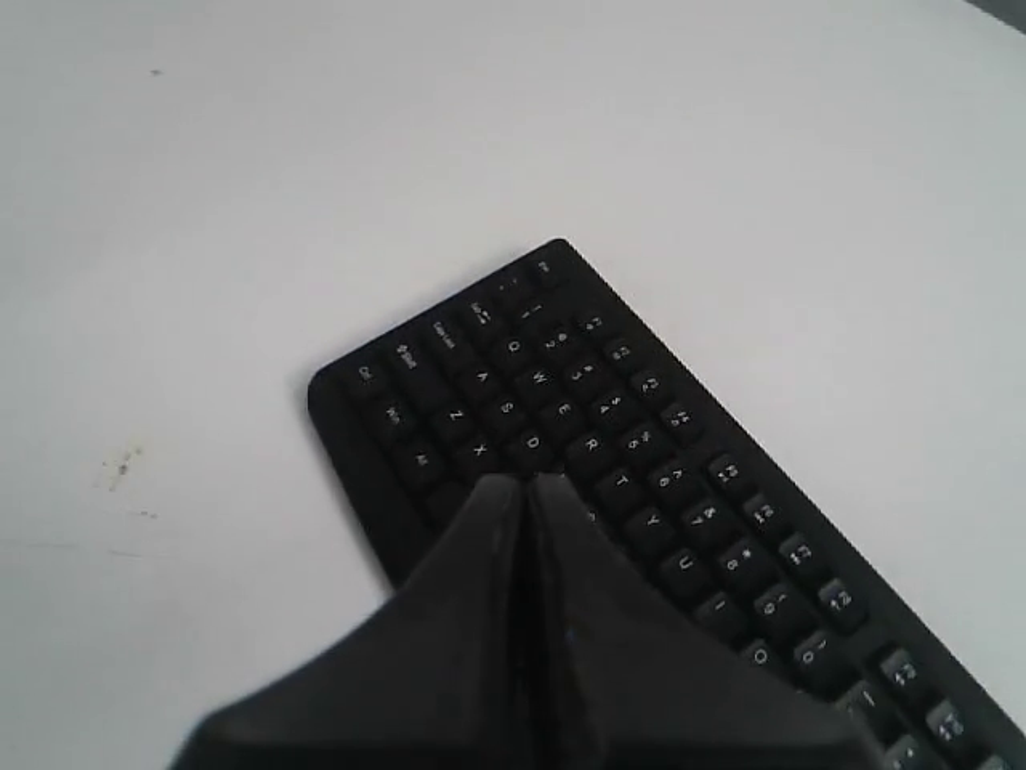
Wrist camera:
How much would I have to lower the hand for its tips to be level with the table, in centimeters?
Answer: 18.4
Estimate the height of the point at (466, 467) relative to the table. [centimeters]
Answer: 1.9
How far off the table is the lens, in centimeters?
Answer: 30.3
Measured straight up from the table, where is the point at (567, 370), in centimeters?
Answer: 2.1
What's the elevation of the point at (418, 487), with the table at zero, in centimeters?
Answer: 1.7
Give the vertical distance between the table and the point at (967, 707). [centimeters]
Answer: 2.1
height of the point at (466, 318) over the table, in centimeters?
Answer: 2.0
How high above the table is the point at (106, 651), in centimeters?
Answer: 0.0
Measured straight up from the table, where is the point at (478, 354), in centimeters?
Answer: 1.8
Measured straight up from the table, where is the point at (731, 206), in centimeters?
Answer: 0.0
